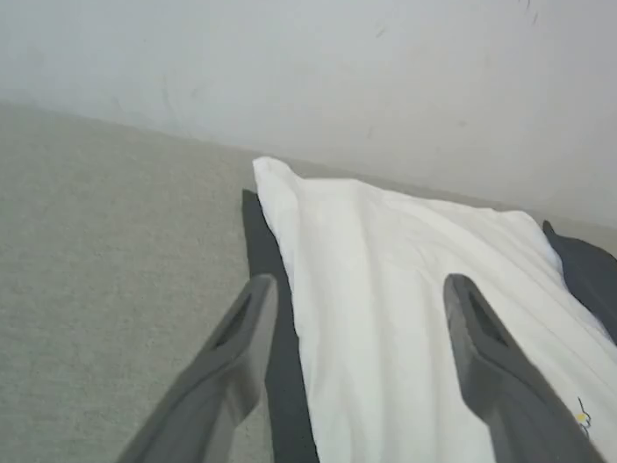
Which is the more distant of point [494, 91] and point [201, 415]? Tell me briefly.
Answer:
Farther: point [494, 91]
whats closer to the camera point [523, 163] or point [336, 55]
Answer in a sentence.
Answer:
The closer one is point [336, 55].
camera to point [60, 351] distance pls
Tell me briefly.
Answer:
Estimated at 9.5 inches.
